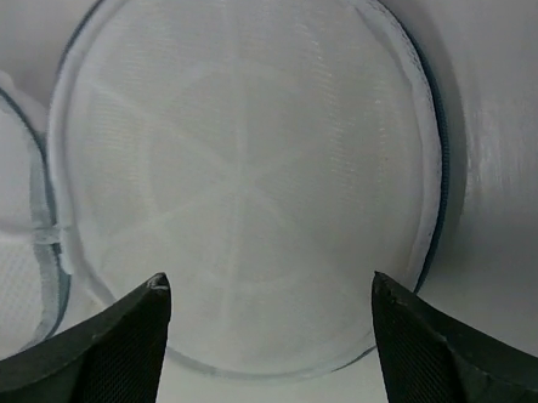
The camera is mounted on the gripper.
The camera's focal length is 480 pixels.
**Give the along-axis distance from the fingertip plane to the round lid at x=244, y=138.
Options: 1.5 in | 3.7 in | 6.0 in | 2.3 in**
2.3 in

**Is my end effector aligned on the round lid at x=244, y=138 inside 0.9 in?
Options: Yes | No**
Yes

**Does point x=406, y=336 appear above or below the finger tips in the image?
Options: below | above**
below

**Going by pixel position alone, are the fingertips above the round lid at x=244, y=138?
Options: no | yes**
no

